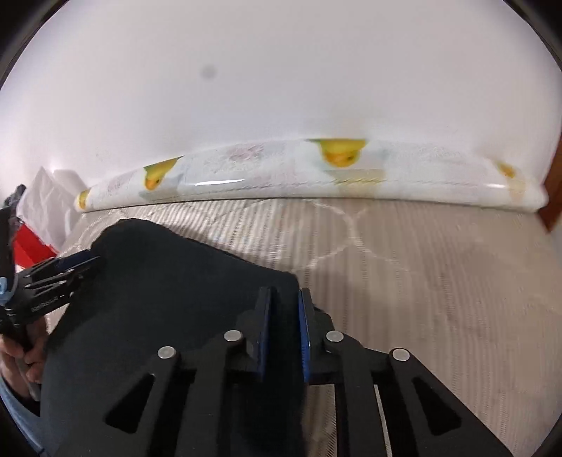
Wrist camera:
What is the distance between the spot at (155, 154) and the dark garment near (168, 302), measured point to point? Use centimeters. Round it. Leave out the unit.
24
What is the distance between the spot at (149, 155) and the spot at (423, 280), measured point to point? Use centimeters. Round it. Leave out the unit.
38
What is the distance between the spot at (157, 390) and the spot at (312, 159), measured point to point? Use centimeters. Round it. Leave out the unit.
23
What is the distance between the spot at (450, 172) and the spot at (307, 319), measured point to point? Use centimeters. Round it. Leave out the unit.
23
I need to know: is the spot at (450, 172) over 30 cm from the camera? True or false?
false
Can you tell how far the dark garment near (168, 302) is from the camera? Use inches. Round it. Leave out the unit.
5
